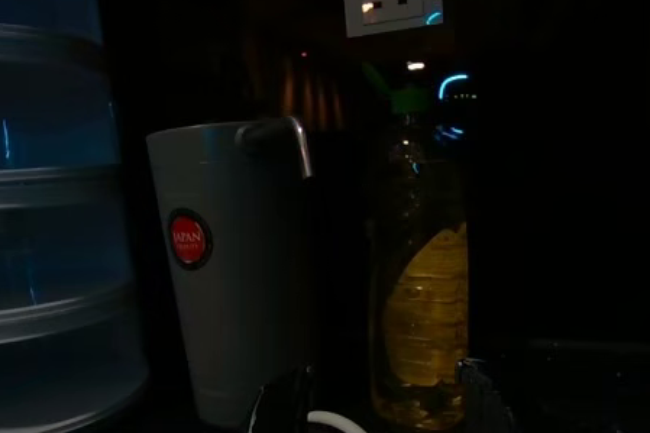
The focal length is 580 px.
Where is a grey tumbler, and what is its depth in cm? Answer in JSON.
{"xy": [230, 190], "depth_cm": 41.4}
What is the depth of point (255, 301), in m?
0.436
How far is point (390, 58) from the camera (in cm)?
46.7
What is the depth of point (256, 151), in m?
0.409
